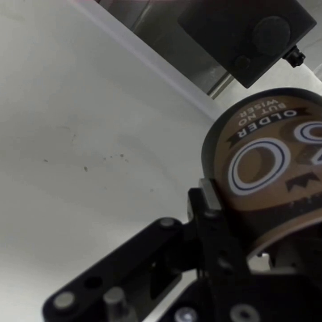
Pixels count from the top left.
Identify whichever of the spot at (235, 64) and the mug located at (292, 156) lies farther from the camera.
the spot at (235, 64)
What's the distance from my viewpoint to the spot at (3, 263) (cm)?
39.7 centimetres
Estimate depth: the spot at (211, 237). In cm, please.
10.2 centimetres
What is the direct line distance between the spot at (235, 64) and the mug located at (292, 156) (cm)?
15.3 centimetres
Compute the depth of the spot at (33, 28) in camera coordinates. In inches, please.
9.0 inches
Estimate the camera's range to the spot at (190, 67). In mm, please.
415 millimetres
